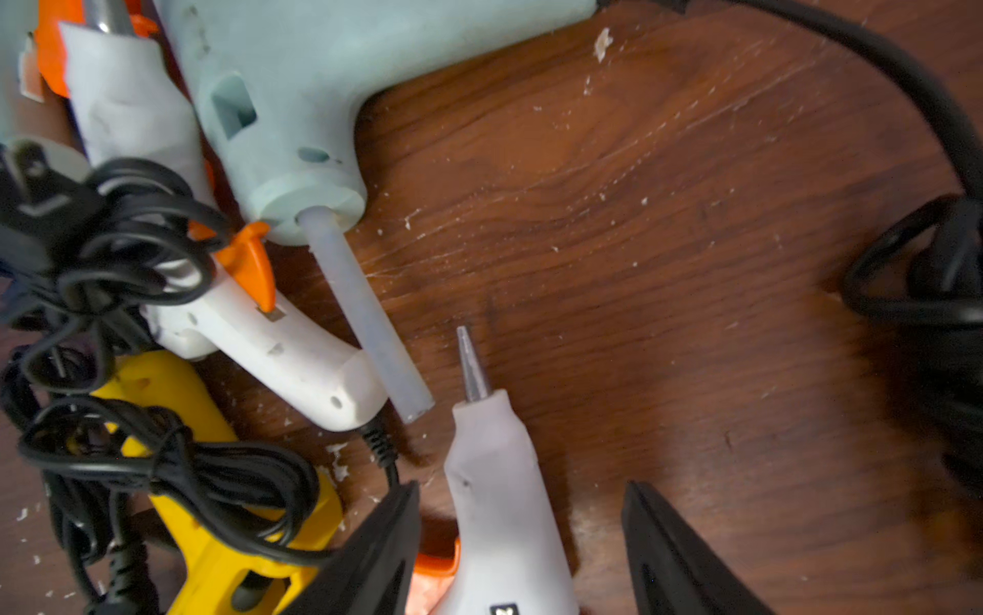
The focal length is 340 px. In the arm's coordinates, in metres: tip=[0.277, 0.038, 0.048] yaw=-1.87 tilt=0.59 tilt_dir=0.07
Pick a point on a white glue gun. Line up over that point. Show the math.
White glue gun: pixel (495, 457)
Spot straight below the gripper: (538, 478)
Error right in the picture ≈ -0.013 m
Error up in the picture ≈ 0.006 m
Picture right, in the arm's axes = (cos(yaw), sin(yaw)) = (cos(-1.87), sin(-1.87)) = (-0.295, -0.956)
Picture up, in the arm's axes = (-sin(yaw), cos(yaw)) = (0.956, -0.295)
Move = error right * picture right + error up * picture up = -0.013 * (-0.295, -0.956) + 0.006 * (0.956, -0.295) = (0.010, 0.011) m
Goal = tip + move = (0.277, 0.038) + (0.010, 0.011) = (0.287, 0.049) m
Length of the move = sqrt(0.010^2 + 0.011^2) = 0.015 m
Lined up already (within 0.02 m)? 0.015 < 0.02, so yes
